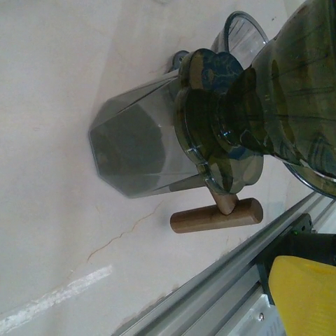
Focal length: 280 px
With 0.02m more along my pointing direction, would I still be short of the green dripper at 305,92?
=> Yes.
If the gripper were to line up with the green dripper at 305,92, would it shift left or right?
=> Right.
